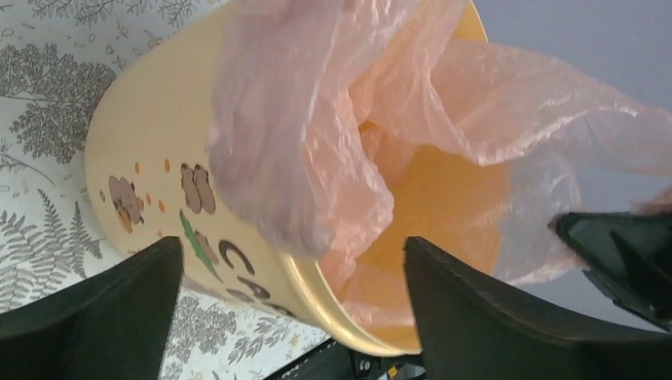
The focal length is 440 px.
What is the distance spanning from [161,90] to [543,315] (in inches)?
8.48

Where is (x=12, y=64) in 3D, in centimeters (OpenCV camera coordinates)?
(-23.1, -9.0, 29.5)

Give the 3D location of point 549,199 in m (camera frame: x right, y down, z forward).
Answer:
(0.144, 0.007, 0.311)

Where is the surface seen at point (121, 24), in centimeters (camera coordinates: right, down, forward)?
(-18.2, -14.1, 35.8)

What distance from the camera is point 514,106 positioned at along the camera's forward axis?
252mm

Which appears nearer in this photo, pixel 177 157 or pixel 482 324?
pixel 482 324

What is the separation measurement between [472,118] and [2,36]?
0.321 meters

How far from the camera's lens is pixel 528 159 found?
1.043 ft

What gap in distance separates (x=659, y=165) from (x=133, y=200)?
1.077 ft

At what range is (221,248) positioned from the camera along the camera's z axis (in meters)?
0.214

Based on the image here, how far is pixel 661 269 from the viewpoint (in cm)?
30.0

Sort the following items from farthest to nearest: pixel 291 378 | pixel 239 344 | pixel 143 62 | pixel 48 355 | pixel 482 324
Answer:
1. pixel 291 378
2. pixel 239 344
3. pixel 143 62
4. pixel 482 324
5. pixel 48 355

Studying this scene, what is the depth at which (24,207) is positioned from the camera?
0.977 feet

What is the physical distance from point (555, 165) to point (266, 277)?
218 millimetres

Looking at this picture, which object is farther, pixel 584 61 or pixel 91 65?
pixel 584 61

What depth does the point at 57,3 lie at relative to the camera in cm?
31.9

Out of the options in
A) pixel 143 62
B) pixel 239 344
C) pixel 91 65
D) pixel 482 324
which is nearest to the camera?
pixel 482 324

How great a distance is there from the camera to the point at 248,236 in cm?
19.3

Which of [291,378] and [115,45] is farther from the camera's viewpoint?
[291,378]

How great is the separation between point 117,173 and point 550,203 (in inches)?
11.25

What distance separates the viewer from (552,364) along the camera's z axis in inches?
2.58

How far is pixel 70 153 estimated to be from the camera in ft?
1.061

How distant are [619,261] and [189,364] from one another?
0.351m
